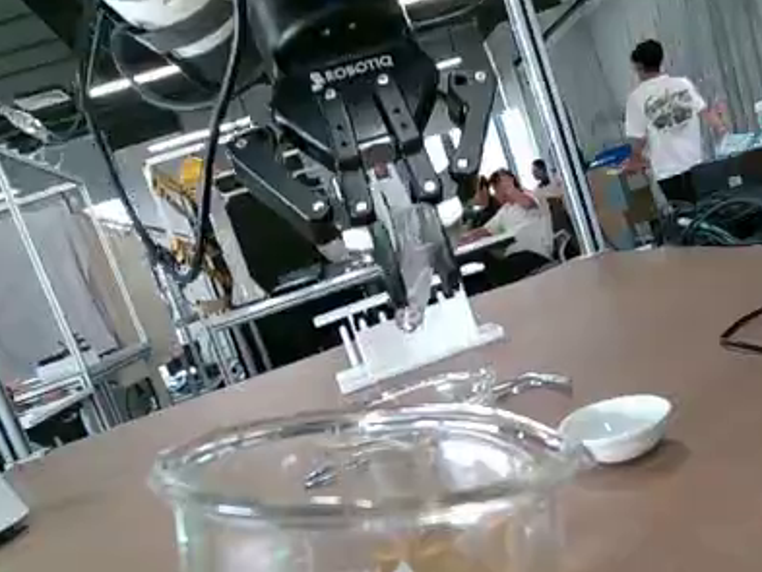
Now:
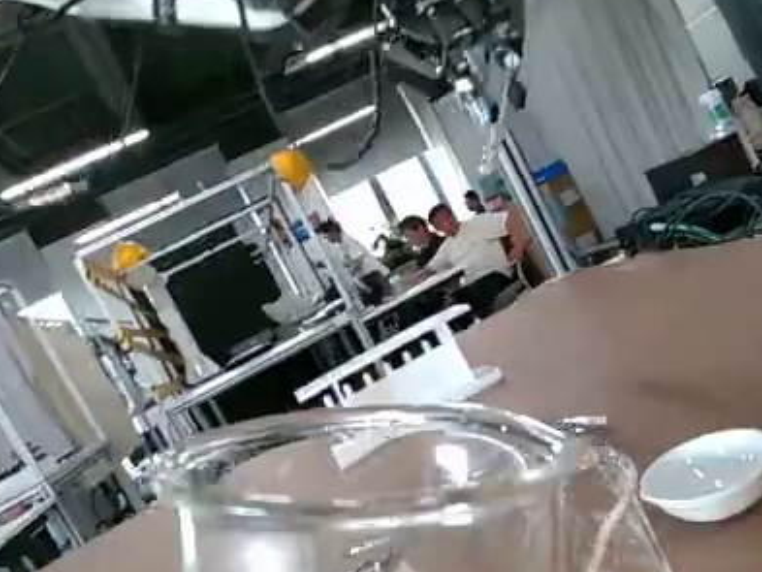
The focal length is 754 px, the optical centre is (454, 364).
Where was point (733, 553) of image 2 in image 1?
[612, 489]
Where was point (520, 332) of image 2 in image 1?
[535, 300]
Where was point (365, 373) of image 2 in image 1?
[381, 311]
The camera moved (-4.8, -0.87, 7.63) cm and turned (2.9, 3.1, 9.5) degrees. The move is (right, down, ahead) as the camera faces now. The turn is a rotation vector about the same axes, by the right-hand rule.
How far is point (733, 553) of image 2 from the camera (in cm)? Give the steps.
In image 1: (612, 489)
Lens distortion: small
Without the rotation = (612, 489) rotated by (-2.9, -3.1, -9.5) degrees = (593, 502)
Shift in x = 593 - 733 = -140 px
Pixels from centre = 593 - 454 = 139 px
Depth = (focal length × move right - pixels from centre × move ahead) / shift = (754 × (-4.8) - 139 × 7.63) / (-140) = (-3619.2 - 1060.57) / (-140) = -4679.77 / (-140) = 33.4 cm
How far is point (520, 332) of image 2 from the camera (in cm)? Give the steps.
In image 1: (535, 300)
Lens distortion: small
Without the rotation = (535, 300) rotated by (-2.9, -3.1, -9.5) degrees = (485, 329)
Shift in x = 485 - 520 = -35 px
Pixels from centre = 485 - 454 = 31 px
Depth = (focal length × move right - pixels from centre × move ahead) / shift = (754 × (-4.8) - 31 × 7.63) / (-35) = (-3619.2 - 236.53) / (-35) = -3855.73 / (-35) = 110.2 cm
